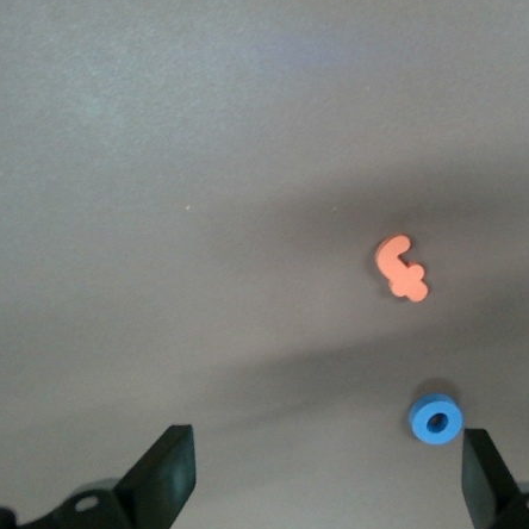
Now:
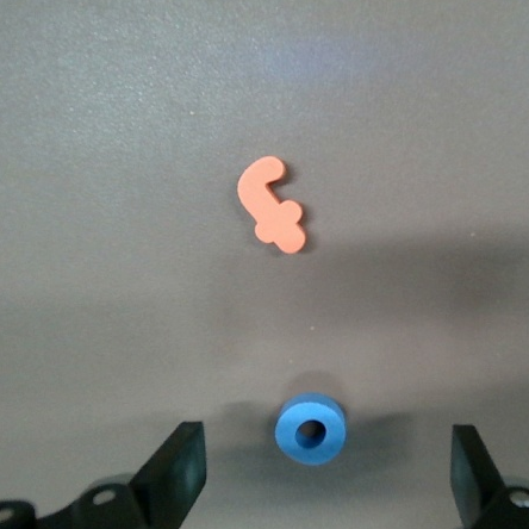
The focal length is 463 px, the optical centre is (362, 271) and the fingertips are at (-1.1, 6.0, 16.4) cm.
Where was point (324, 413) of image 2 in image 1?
[447, 408]
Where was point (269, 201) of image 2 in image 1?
[400, 267]
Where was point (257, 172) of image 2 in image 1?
[392, 248]
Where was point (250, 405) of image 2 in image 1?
[386, 401]
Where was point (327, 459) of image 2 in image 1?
[449, 439]
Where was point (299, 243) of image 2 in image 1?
[423, 294]
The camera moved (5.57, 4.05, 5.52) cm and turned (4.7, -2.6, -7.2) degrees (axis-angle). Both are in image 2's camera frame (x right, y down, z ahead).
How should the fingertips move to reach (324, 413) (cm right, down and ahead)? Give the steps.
Same point in image 1: (447, 408)
Lens distortion: small
Without the rotation = (447, 408) rotated by (-4.7, 2.6, 7.2) degrees = (451, 463)
Shift in x = 451 - 324 = 127 px
Pixels from centre = 451 - 362 = 89 px
Depth = (focal length · move right - pixels from centre · move ahead) / shift = (463 · 5.57 - 89 · 5.52) / 127 = (2578.91 - 491.28) / 127 = 2087.63 / 127 = 16.4 cm
Right of the camera = (x - centre x) · depth / focal length = (324 - 362) · 16.4 / 463 = -1.3 cm
Down from the camera = (y - centre y) · depth / focal length = (413 - 271) · 16.4 / 463 = 5.0 cm
From the fingertips = (right, down, depth) - fingertips = (-1.3, 5.0, 16.4) - (-1.1, 6.0, 16.4) = (-0.2, -1.0, 0.0) cm
Between the fingers? yes
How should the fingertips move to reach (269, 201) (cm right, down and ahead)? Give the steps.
Same point in image 1: (400, 267)
Lens distortion: small
Without the rotation = (400, 267) rotated by (-4.7, 2.6, 7.2) degrees = (419, 311)
Shift in x = 419 - 269 = 150 px
Pixels from centre = 419 - 362 = 57 px
Depth = (focal length · move right - pixels from centre · move ahead) / shift = (463 · 5.57 - 57 · 5.52) / 150 = (2578.91 - 314.64) / 150 = 2264.27 / 150 = 15.1 cm
Right of the camera = (x - centre x) · depth / focal length = (269 - 362) · 15.1 / 463 = -3.0 cm
Down from the camera = (y - centre y) · depth / focal length = (201 - 271) · 15.1 / 463 = -2.3 cm
From the fingertips = (right, down, depth) - fingertips = (-3.0, -2.3, 15.1) - (-1.1, 6.0, 16.4) = (-1.9, -8.3, -1.3) cm
Between the fingers? no
